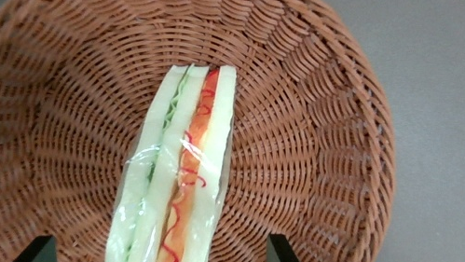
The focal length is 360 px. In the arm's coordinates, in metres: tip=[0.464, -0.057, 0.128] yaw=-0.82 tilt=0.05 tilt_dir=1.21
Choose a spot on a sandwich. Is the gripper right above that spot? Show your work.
Sandwich: pixel (174, 193)
Spot straight below the gripper: (184, 239)
Error right in the picture ~ -0.006 m
Error up in the picture ~ 0.019 m
Picture right, in the arm's axes = (cos(yaw), sin(yaw)) = (cos(-0.82), sin(-0.82)) = (0.682, -0.731)
Picture up, in the arm's axes = (-sin(yaw), cos(yaw)) = (0.731, 0.682)
Move = error right * picture right + error up * picture up = -0.006 * (0.682, -0.731) + 0.019 * (0.731, 0.682) = (0.010, 0.017) m
New position = tip + move = (0.464, -0.057) + (0.010, 0.017) = (0.474, -0.040) m
Length of the move = sqrt(0.010**2 + 0.017**2) = 0.01972 m
Lined up (within 0.02 m)? 0.01972 < 0.02, so yes
